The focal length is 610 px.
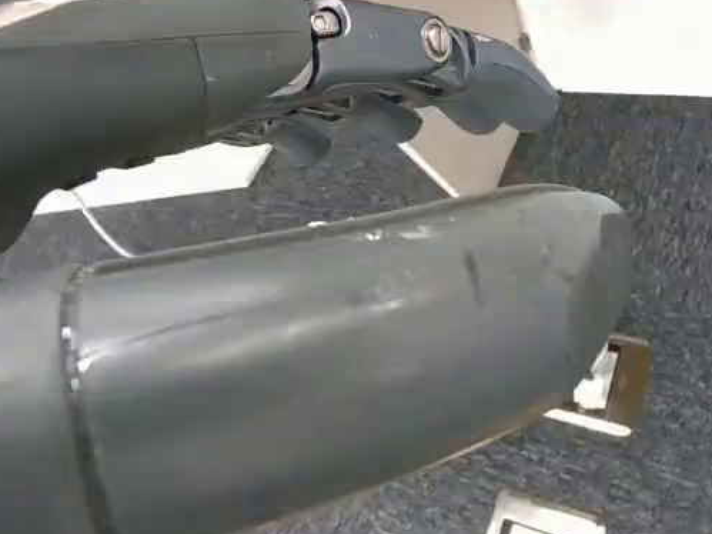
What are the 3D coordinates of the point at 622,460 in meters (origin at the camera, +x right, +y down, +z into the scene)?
(0.290, 0.211, 0.645)

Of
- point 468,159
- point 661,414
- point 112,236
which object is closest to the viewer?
point 661,414

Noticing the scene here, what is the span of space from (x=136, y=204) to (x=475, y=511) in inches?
35.98

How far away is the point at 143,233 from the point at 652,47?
3.083ft

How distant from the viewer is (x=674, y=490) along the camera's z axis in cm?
60.9

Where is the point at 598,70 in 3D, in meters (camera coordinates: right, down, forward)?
(0.367, -0.297, 0.893)

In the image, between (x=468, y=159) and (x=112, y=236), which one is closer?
(x=468, y=159)

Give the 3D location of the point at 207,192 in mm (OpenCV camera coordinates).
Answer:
(-281, -143, 1191)

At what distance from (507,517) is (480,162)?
1.528ft

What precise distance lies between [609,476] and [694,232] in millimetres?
329

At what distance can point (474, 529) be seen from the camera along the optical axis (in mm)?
676

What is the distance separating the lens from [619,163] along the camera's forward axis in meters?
0.84

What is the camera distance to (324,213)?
1.03 meters

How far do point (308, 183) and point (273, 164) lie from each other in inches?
4.16

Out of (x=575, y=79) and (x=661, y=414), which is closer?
(x=661, y=414)

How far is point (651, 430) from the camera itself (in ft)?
2.12

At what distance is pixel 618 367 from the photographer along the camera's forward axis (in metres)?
0.69

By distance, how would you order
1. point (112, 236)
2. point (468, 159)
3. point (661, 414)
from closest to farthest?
point (661, 414) → point (468, 159) → point (112, 236)

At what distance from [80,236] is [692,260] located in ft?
3.69

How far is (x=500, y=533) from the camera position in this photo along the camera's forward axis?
0.66 metres

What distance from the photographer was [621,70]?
87.3 cm

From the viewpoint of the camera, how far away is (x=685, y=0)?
0.74m
